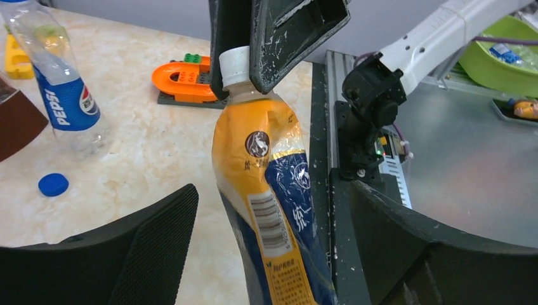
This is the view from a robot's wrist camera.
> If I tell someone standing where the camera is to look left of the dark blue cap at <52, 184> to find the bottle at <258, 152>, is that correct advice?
No
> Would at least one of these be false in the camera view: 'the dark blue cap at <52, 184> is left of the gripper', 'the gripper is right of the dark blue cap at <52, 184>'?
No
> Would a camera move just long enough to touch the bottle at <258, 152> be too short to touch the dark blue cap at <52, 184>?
Yes
